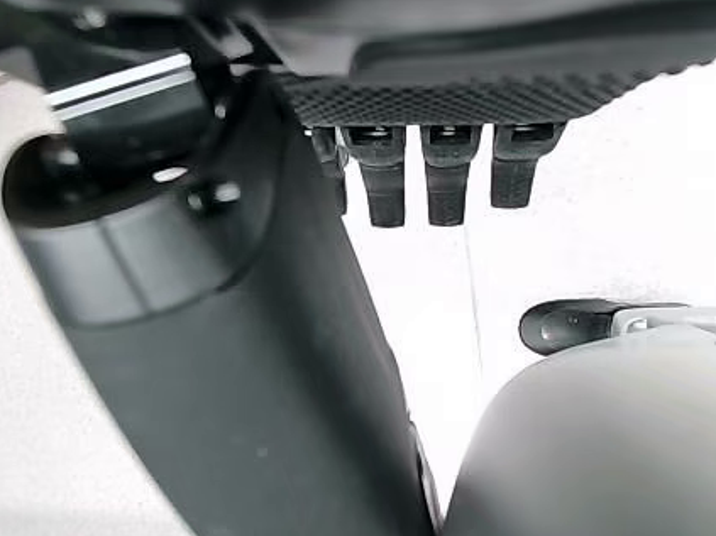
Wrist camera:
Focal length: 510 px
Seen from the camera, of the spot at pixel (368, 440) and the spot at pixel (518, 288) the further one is the spot at pixel (518, 288).
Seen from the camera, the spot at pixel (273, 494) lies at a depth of 7.8 centimetres.
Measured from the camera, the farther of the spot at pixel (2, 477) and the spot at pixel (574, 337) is the spot at pixel (2, 477).
